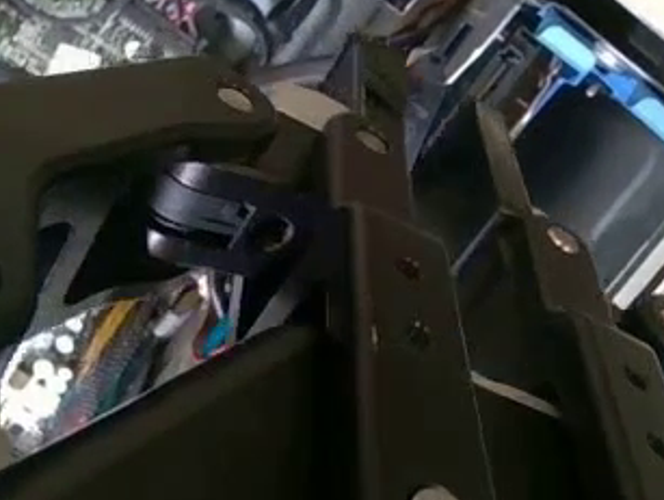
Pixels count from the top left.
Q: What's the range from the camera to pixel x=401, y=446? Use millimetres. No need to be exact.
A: Its depth is about 71 millimeters.
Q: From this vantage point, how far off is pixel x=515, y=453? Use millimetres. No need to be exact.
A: Maybe 86 millimeters.
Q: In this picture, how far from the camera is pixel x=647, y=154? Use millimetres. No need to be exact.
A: Depth: 259 millimeters.
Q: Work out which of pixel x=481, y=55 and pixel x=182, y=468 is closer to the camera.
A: Going with pixel x=182, y=468.
